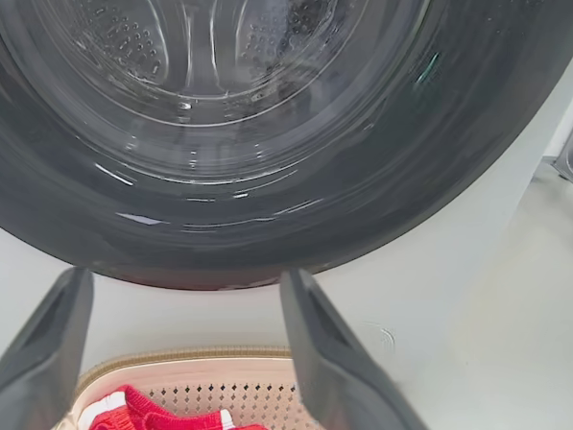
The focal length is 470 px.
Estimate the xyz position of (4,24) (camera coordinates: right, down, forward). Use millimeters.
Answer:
(-191, -131, 288)

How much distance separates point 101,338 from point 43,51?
11.52 inches

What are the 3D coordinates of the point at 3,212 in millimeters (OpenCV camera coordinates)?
(-214, 0, 324)

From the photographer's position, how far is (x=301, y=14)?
0.345 meters

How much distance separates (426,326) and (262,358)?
0.617ft

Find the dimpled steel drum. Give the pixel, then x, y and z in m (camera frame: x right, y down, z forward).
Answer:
(196, 31), at (-0.066, -0.136, 0.341)

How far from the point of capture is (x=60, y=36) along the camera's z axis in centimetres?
31.3

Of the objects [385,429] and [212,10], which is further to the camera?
[212,10]

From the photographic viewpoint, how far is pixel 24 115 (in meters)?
0.312

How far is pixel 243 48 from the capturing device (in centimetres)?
35.3

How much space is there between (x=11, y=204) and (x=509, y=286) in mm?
782

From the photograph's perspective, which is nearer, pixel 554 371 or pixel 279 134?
pixel 279 134

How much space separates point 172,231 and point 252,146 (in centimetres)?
9.7

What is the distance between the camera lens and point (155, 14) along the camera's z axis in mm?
330

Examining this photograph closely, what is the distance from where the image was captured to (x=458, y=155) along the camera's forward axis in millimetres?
353

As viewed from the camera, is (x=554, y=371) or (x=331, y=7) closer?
(x=331, y=7)

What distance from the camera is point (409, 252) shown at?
45.9 centimetres

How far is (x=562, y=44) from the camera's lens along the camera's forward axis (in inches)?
12.29
